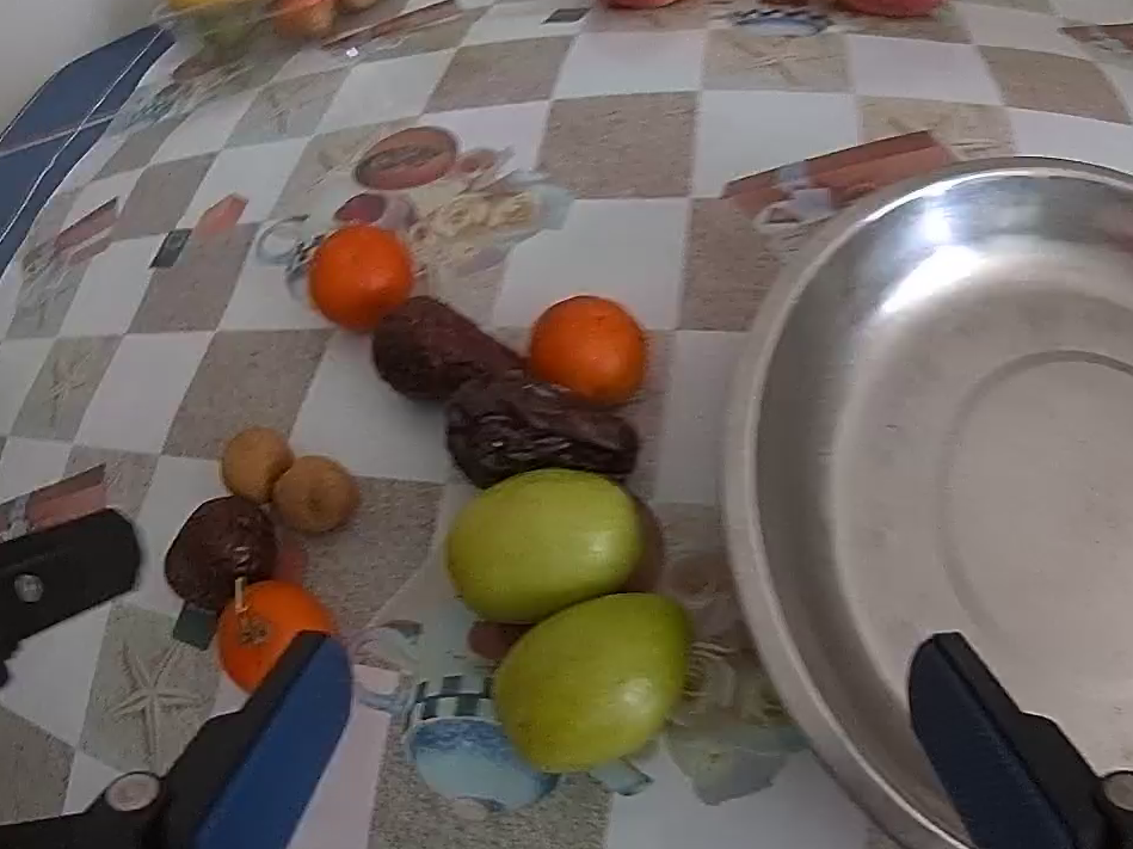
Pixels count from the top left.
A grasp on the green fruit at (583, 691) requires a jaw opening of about 4.6 centimeters.
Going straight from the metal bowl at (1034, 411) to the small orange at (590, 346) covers 13.9 centimeters.
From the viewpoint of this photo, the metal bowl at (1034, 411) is 20.4 centimeters away.
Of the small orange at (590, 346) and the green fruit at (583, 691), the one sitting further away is the small orange.
